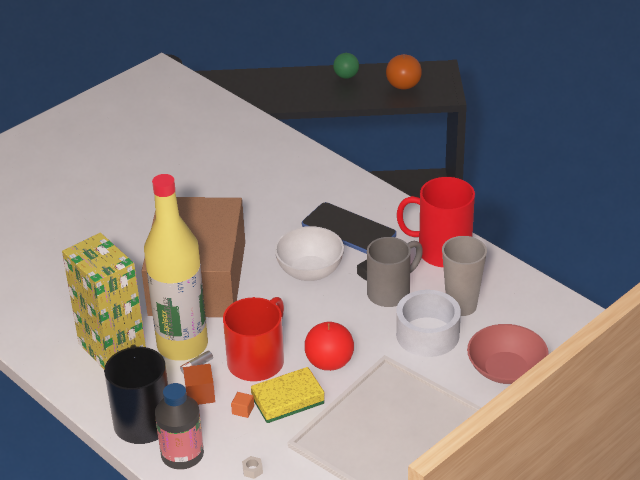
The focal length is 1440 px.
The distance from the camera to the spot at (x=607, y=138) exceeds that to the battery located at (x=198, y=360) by 2.0 meters.
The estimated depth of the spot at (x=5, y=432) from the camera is 3.3 meters.
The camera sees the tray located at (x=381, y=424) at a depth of 2.0 meters.
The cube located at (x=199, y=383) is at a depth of 2.0 meters.
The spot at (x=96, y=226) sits 2.3 meters from the camera.
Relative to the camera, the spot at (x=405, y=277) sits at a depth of 2.2 meters.
